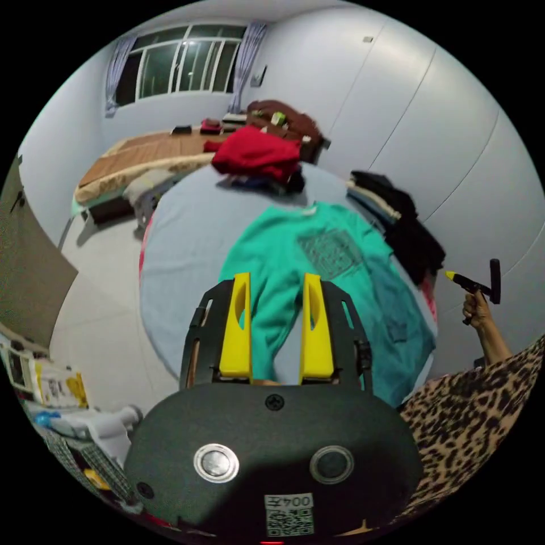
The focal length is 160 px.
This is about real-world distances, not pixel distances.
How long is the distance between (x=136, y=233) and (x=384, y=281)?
1.97m

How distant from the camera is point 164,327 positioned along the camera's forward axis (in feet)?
0.89

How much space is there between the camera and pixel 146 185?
33.65 inches

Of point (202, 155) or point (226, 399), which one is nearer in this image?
point (226, 399)

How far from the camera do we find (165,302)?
0.30 m

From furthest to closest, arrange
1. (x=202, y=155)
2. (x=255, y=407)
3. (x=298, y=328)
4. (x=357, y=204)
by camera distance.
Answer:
(x=202, y=155) → (x=357, y=204) → (x=298, y=328) → (x=255, y=407)

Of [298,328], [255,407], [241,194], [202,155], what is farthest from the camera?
[202,155]

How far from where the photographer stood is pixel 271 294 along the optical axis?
1.199 feet

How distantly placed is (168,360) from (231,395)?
301 mm

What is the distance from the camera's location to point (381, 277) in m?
0.51

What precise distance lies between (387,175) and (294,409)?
54.86 inches

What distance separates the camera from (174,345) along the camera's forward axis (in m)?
0.26

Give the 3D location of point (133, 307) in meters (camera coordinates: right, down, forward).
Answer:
(-1.077, 0.228, 0.917)

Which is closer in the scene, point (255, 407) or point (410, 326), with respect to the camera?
point (255, 407)

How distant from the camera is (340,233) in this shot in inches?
22.38

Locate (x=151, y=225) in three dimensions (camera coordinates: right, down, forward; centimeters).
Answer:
(-37.0, -15.7, 37.6)

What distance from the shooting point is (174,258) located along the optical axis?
1.153 feet

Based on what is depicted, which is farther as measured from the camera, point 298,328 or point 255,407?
point 298,328

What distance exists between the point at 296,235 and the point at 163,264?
0.39 m

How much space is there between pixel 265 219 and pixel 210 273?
244 millimetres

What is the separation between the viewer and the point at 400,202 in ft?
1.97

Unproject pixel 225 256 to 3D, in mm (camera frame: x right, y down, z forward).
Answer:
(-128, -54, 393)

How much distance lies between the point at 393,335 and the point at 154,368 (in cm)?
132.9
